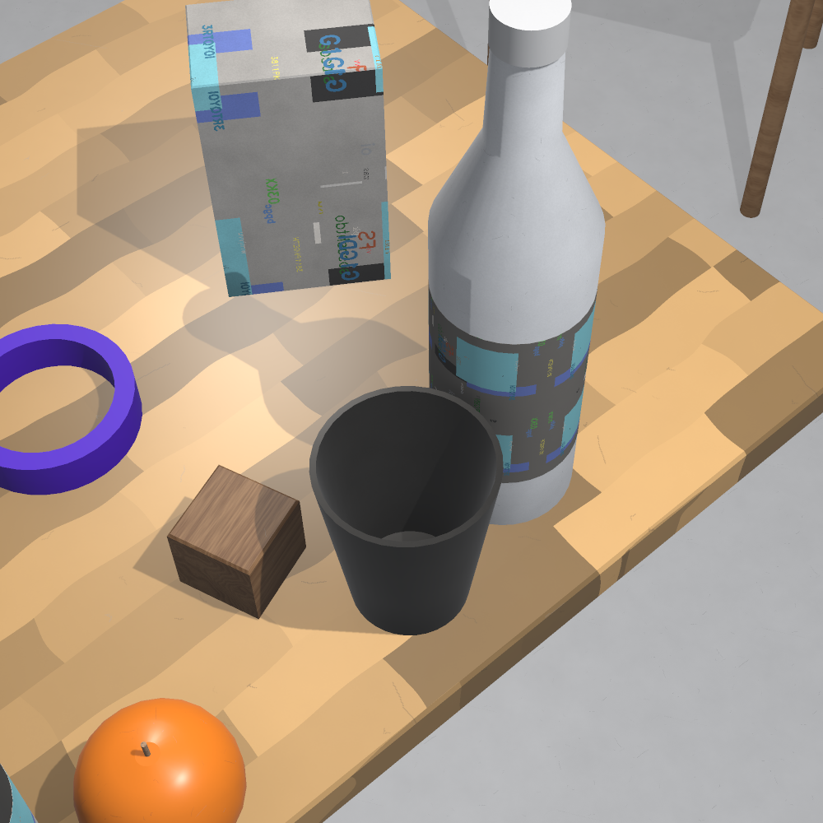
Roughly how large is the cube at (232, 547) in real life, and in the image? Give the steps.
Physical span ~ 6.3 cm
Opposite edges: (210, 595), (263, 484)
Span in the image = sqrt((263 - 210)**2 + (595 - 484)**2) = 123 px
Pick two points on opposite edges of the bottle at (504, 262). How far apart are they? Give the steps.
Physical span ~ 7.3 cm
Opposite edges: (428, 262), (600, 262)
Span in the image = 600 - 428 = 172 px
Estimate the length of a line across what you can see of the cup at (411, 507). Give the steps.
Physical span ~ 8.1 cm
Opposite edges: (331, 537), (502, 474)
Span in the image = sqrt((502 - 331)**2 + (537 - 474)**2) = 182 px
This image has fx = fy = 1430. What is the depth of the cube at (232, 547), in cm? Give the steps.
Distance from the camera = focal length * physical span / span in the image = 1430 * 6.3 / 123 = 73.2 cm
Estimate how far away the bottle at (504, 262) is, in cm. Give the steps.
Distance from the camera = focal length * physical span / span in the image = 1430 * 7.3 / 172 = 60.7 cm
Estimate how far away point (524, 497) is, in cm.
72.5
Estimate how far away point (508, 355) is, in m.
0.629
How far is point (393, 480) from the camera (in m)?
0.707
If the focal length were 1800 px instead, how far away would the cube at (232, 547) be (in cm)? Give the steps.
Distance from the camera = focal length * physical span / span in the image = 1800 * 6.3 / 123 = 92.2 cm
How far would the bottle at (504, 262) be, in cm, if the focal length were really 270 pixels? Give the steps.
Distance from the camera = focal length * physical span / span in the image = 270 * 7.3 / 172 = 11.5 cm
